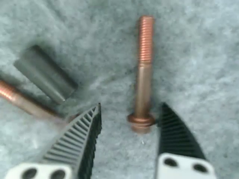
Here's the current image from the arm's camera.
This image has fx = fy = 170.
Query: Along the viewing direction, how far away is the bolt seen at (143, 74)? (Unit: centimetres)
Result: 10 centimetres.
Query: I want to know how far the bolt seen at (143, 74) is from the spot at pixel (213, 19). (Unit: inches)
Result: 2 inches.
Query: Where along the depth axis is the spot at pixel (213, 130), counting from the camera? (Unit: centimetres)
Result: 12 centimetres.
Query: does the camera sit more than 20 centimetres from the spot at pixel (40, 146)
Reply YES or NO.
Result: NO.
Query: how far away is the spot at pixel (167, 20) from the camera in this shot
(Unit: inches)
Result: 4 inches.
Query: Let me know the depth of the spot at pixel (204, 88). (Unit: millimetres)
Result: 110 millimetres.
